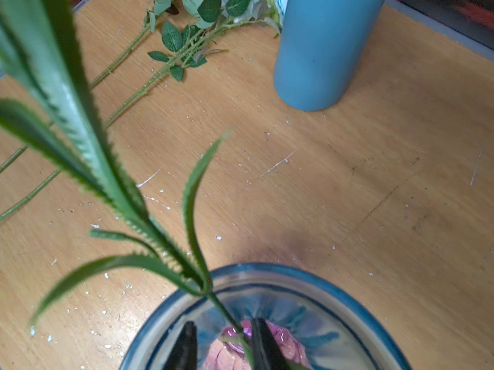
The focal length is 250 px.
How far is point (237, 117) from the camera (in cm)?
35.1
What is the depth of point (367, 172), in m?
0.310
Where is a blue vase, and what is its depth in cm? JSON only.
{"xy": [334, 4], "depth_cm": 21.9}
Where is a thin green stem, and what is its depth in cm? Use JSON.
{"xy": [26, 199], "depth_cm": 35.0}
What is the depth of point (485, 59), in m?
0.332
